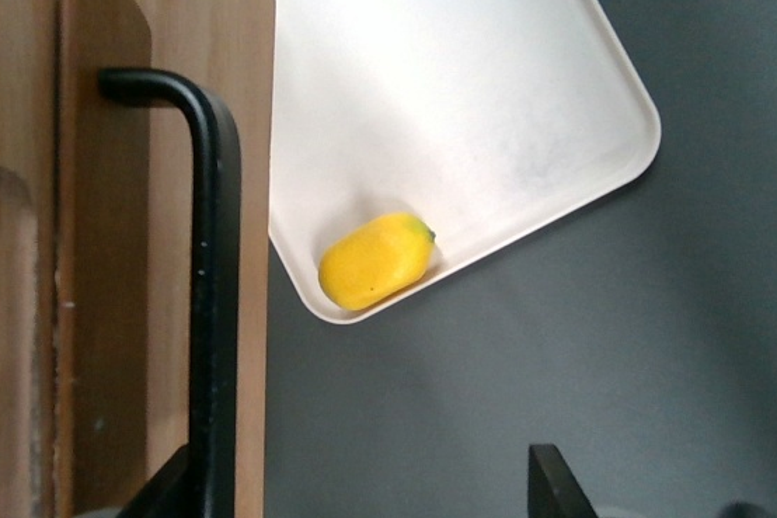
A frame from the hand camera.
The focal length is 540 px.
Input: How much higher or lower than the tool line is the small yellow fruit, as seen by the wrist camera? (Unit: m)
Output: The small yellow fruit is 0.033 meters up.
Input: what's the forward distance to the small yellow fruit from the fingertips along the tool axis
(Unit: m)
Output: That'd be 0.193 meters.
